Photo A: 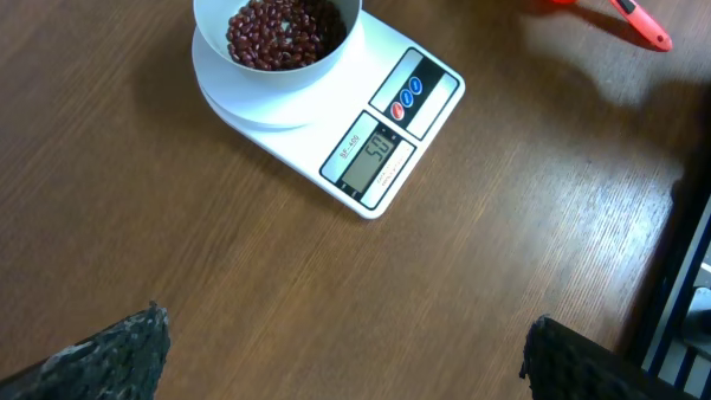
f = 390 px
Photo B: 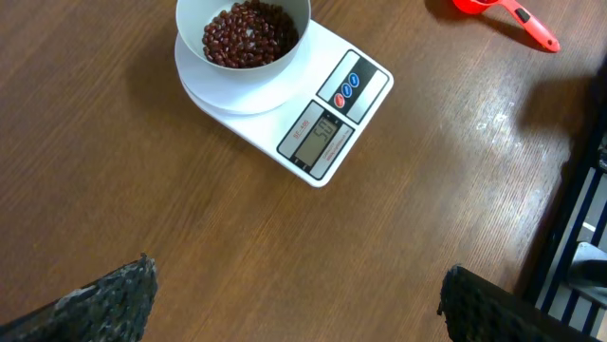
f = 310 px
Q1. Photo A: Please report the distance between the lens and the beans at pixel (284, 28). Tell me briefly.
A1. Estimated at 31 centimeters.

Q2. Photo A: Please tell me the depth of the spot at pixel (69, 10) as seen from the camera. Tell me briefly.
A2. 36 centimeters or so.

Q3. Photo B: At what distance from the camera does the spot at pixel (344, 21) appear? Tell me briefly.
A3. Somewhere near 37 centimeters.

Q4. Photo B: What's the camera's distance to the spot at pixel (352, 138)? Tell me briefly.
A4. I'd estimate 32 centimeters.

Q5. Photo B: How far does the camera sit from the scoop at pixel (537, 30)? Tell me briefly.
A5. Around 36 centimeters.

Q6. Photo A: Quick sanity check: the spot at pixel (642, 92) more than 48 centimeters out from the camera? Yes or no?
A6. no

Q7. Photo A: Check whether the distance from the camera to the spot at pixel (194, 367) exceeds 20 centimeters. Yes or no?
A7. yes

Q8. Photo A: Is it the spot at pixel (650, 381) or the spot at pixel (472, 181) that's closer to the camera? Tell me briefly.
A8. The spot at pixel (650, 381) is in front.

